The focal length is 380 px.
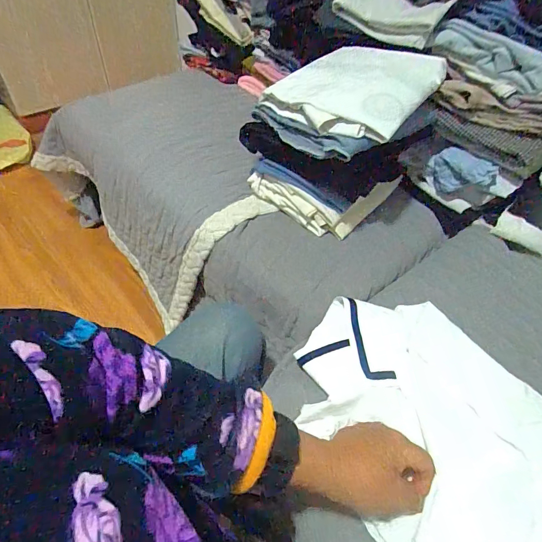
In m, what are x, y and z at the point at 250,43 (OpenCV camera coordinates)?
(-0.051, -0.570, 0.939)

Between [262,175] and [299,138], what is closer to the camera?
[299,138]

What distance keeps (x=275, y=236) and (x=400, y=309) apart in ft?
0.742

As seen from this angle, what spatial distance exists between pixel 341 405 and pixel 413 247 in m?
0.347

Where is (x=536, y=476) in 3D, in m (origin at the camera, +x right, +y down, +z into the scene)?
(0.259, 0.200, 0.367)

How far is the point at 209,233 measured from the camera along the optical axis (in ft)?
2.115

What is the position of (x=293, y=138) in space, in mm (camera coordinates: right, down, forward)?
(35, -205, 579)

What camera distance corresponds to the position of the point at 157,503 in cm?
21.1

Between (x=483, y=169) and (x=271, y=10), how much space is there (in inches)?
22.49

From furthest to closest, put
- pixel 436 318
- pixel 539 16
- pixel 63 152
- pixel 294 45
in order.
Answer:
pixel 63 152 > pixel 294 45 > pixel 539 16 > pixel 436 318

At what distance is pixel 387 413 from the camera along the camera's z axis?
16.03 inches

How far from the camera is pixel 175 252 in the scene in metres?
0.726

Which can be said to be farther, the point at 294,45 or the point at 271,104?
the point at 294,45

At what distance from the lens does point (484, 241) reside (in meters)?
0.617

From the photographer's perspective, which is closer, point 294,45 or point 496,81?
point 496,81

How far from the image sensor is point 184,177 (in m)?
0.730

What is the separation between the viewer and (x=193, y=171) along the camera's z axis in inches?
29.02

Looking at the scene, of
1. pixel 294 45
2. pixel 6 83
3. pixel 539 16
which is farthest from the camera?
pixel 6 83

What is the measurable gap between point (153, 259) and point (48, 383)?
64.3 centimetres

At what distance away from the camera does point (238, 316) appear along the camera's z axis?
45.5cm

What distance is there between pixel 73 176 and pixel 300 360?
3.208ft

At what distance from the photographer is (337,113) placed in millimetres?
527

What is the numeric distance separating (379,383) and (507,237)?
1.222 feet
